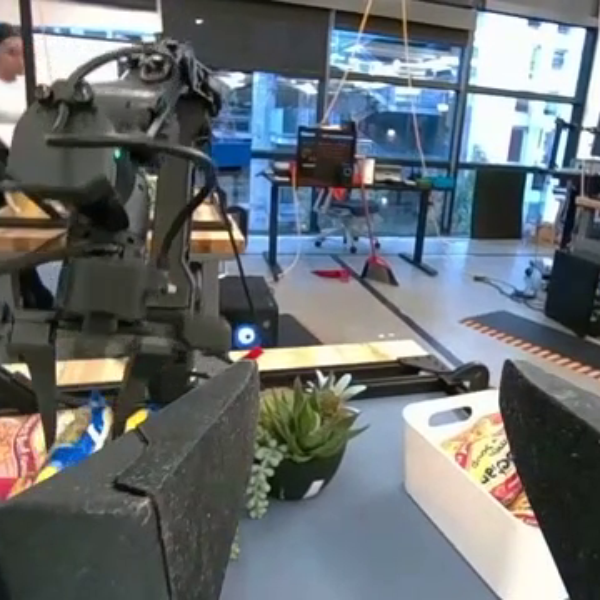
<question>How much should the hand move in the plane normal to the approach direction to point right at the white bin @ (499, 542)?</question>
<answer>Right by 107 mm, down by 261 mm.</answer>
